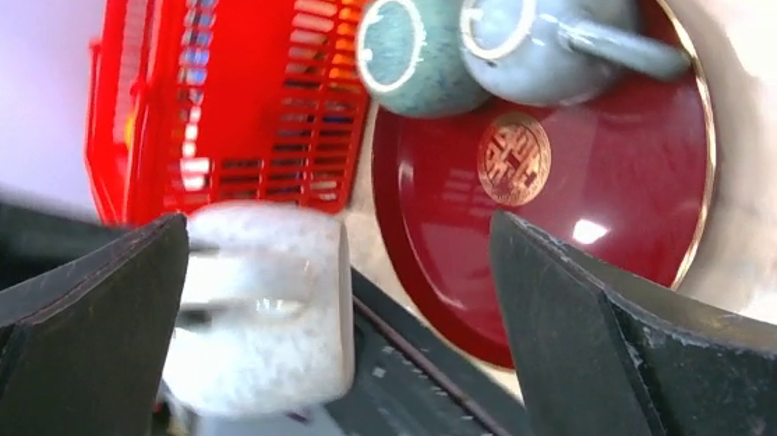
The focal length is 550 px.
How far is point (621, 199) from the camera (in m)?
0.34
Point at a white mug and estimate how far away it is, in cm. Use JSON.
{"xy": [261, 344], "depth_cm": 20.7}
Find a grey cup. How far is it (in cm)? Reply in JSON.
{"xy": [548, 13], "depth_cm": 29.1}
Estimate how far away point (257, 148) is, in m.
0.51
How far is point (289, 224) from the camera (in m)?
0.24
